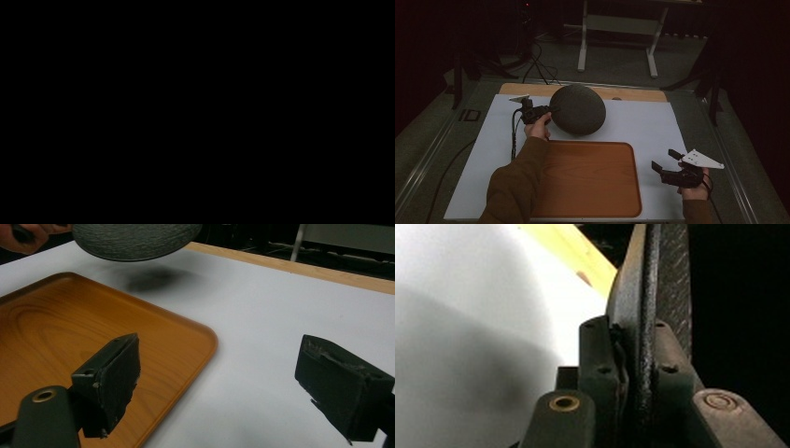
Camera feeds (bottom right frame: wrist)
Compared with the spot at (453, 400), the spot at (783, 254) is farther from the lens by 107.6cm.
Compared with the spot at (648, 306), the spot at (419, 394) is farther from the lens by 8.4cm.
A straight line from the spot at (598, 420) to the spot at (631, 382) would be 1.2cm long.
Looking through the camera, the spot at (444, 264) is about 20.4cm away.
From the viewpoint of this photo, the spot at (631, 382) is 8.6cm away.
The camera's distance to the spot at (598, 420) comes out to 8.2cm.
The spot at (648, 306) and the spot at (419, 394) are 13.2cm apart.
